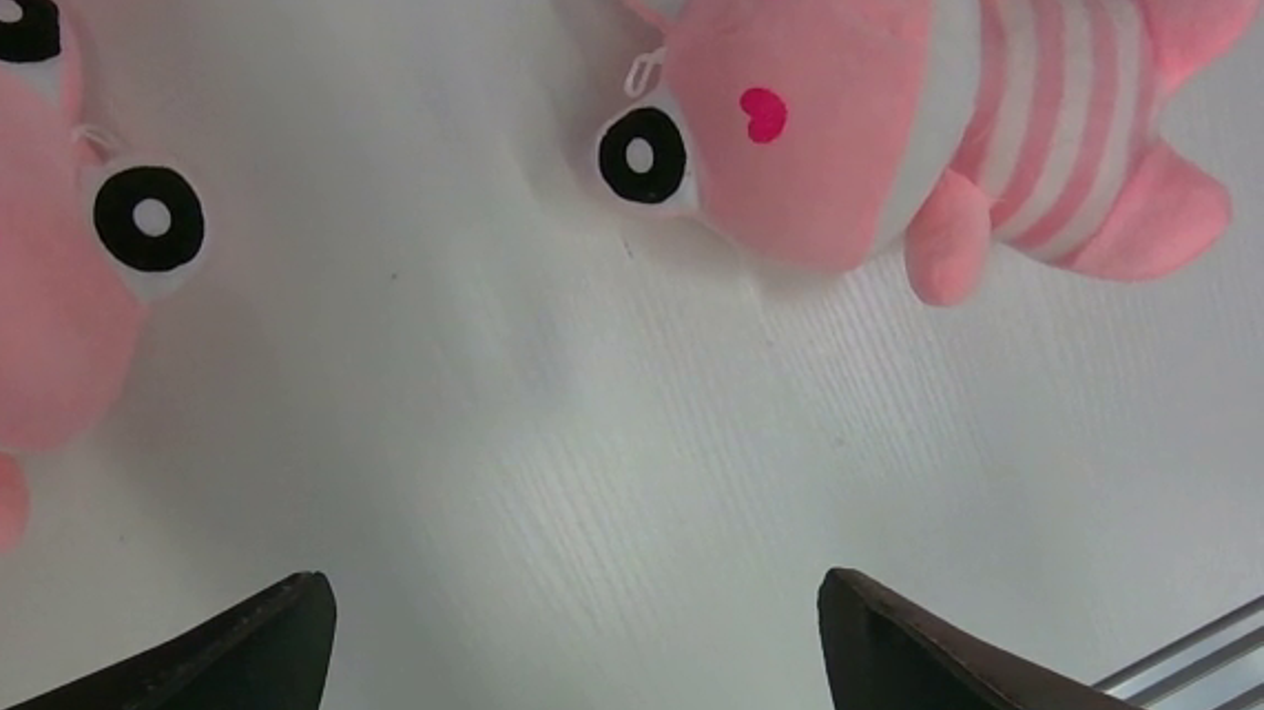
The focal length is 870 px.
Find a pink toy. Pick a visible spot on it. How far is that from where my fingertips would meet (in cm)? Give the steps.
Where the fingertips would meet: at (572, 595), depth ≈ 14.9 cm
Pink toy: at (853, 100), depth ≈ 23.9 cm
Ahead = object depth − fingertip depth = 23.9 − 14.9 = 9.0 cm
Right of the fingertips ≈ 7.9 cm
Down from the fingertips ≈ -12.6 cm
Distance = √(ahead² + right² + down²) = √(9.0² + 7.9² + (-12.6)²) = 17.4 cm
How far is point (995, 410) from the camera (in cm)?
35.9
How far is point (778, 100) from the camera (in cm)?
24.3
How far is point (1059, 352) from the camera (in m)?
0.358
